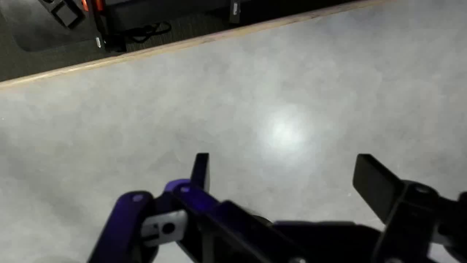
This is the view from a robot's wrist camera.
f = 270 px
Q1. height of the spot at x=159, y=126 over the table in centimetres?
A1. roughly 0.0 cm

